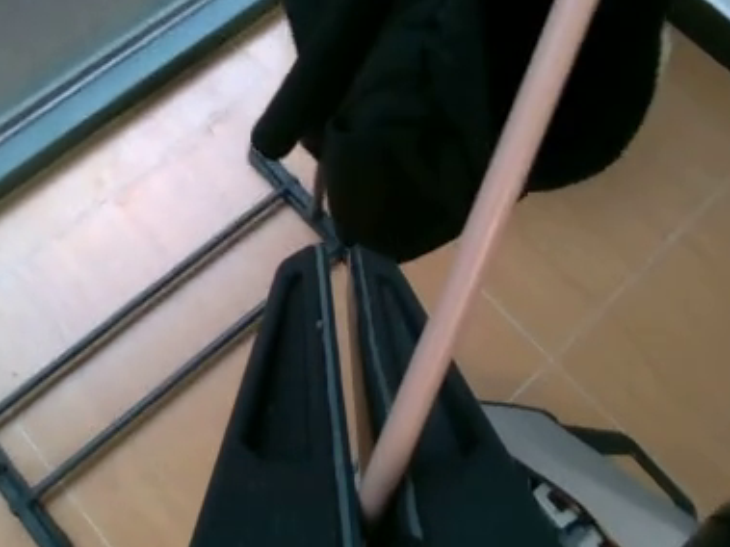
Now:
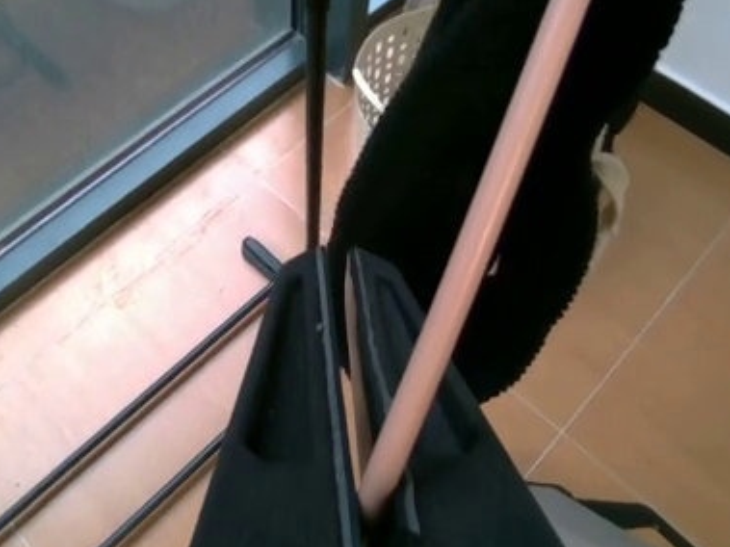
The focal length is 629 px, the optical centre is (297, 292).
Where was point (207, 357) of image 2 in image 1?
[206, 261]
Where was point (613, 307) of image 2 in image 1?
[617, 239]
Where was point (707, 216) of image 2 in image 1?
[725, 154]
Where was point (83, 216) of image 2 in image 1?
[84, 107]
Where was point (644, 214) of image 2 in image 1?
[661, 147]
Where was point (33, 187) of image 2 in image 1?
[32, 72]
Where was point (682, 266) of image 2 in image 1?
[692, 203]
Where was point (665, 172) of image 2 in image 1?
[689, 104]
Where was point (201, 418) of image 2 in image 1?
[198, 320]
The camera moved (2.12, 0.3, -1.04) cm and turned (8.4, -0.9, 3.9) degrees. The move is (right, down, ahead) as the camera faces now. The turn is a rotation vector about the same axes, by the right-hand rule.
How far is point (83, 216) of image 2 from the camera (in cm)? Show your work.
Same point in image 1: (84, 107)
Lens distortion: small
With the camera's turn undone = (84, 107) rotated by (-8.4, 0.9, -3.9) degrees = (92, 218)
Shift in x = 92 - 83 = 9 px, too small to triangulate
Depth ~ 128.3 cm
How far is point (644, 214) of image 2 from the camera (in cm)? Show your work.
Same point in image 1: (661, 147)
Lens distortion: small
With the camera's turn undone = (661, 147) rotated by (-8.4, 0.9, -3.9) degrees = (657, 217)
Shift in x = 657 - 644 = 13 px
Pixels from centre = 657 - 297 = 360 px
Depth = (focal length * move right - pixels from centre * move ahead) / shift = (629 * 2.12 - 360 * (-1.04)) / 13 = (1333.48 - (-374.4)) / 13 = 1707.88 / 13 = 131.4 cm
